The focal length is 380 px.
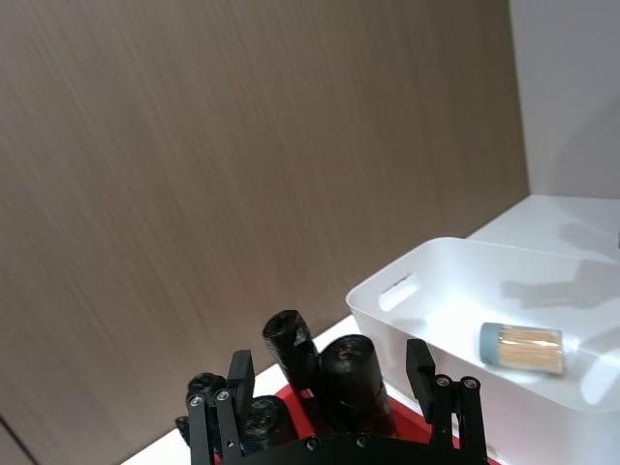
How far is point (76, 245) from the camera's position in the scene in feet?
1.459

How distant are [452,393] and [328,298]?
19.16 inches

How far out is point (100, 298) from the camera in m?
0.464

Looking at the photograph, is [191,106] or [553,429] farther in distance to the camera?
[191,106]

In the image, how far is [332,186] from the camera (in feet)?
2.003

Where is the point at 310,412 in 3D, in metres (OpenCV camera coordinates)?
(-0.001, 0.194, 0.400)

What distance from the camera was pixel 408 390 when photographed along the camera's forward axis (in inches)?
17.51

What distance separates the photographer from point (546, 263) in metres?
0.442

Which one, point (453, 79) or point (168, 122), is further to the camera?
point (453, 79)

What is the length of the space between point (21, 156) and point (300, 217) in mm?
353

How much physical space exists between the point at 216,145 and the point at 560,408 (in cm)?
45.7

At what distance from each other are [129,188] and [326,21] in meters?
0.373

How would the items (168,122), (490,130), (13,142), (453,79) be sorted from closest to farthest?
1. (13,142)
2. (168,122)
3. (453,79)
4. (490,130)

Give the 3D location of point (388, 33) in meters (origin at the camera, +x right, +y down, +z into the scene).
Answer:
(0.127, -0.322, 0.625)

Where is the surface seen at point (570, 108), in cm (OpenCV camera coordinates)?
(50.3, -23.5, 73.6)

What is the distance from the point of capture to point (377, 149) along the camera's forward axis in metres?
0.645

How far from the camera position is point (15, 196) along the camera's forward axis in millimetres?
411

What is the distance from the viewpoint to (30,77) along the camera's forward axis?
40.6 centimetres

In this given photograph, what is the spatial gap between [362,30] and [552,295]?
469 mm

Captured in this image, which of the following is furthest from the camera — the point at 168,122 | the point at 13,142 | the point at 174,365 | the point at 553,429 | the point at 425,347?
the point at 174,365

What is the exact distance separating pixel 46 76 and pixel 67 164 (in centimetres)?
9.6

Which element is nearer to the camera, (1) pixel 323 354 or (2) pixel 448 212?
(1) pixel 323 354

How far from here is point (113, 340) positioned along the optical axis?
1.564ft
